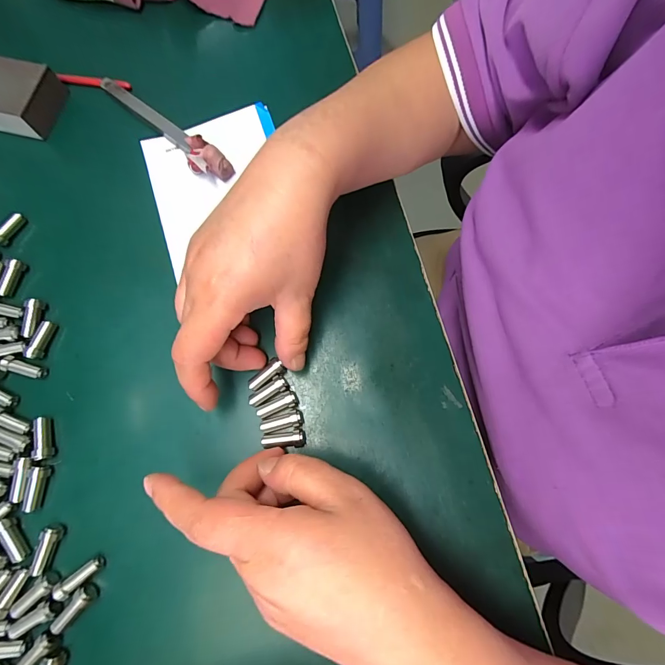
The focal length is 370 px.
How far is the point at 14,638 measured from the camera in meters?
0.21

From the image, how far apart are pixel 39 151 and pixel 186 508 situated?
317 millimetres

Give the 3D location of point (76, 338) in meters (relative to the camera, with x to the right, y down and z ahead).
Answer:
(-0.181, 0.004, 0.262)

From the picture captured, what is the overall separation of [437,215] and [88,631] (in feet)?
1.96

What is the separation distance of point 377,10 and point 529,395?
1409 millimetres

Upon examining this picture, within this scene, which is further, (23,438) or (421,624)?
(23,438)

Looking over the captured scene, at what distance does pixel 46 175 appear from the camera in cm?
30.2

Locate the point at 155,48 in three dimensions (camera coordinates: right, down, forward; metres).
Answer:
(-0.172, -0.275, 0.360)

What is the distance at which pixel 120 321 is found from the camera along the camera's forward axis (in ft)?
0.87

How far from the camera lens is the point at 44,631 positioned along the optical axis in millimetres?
212

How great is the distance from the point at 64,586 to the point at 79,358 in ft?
0.45

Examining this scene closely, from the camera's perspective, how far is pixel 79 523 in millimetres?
231

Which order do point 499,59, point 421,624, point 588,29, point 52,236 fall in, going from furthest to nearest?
1. point 52,236
2. point 499,59
3. point 588,29
4. point 421,624

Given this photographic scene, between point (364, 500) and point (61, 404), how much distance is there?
21.1 centimetres

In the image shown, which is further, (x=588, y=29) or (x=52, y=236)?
(x=52, y=236)

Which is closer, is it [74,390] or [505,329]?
[505,329]

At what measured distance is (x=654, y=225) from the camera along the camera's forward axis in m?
0.17

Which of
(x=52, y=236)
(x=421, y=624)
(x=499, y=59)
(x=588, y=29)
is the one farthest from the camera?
(x=52, y=236)

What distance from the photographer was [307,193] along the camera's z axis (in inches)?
7.44

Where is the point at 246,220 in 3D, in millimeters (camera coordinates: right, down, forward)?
(-43, -56, 185)

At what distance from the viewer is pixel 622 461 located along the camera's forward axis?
0.17 metres

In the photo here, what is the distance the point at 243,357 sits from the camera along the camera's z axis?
23.6 centimetres

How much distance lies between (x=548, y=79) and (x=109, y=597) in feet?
1.27
